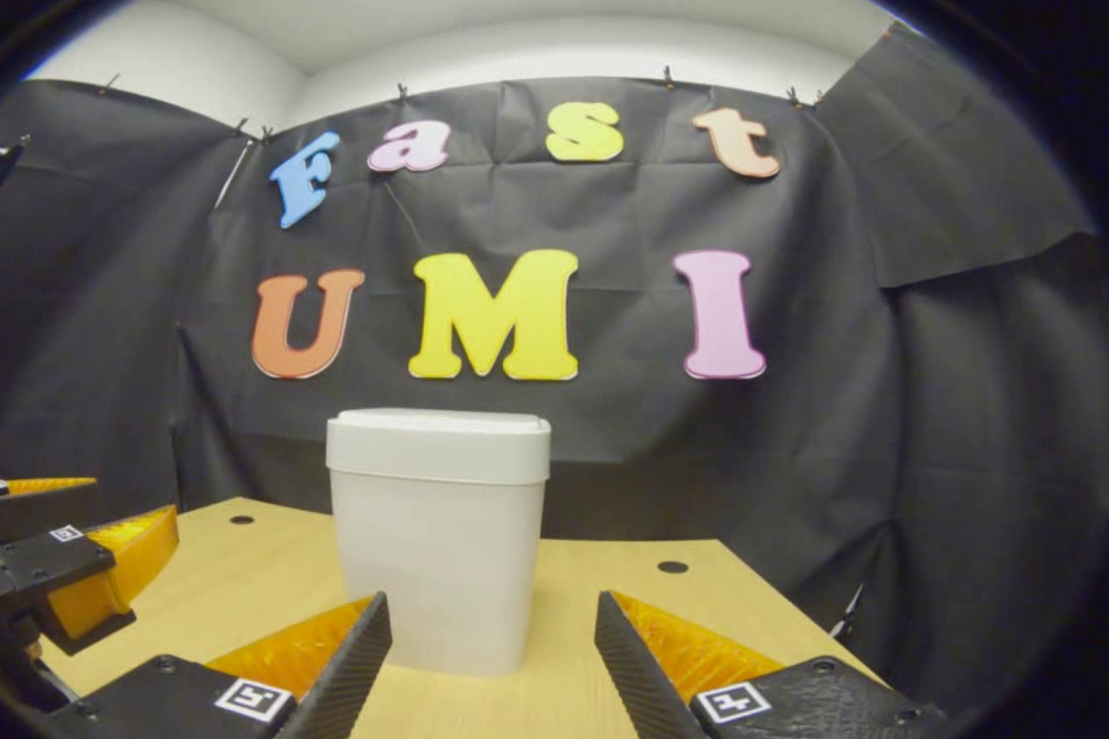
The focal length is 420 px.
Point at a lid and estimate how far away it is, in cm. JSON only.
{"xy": [405, 444], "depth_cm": 34.0}
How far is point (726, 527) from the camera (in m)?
0.759
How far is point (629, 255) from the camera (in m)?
0.796
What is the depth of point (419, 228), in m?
0.889
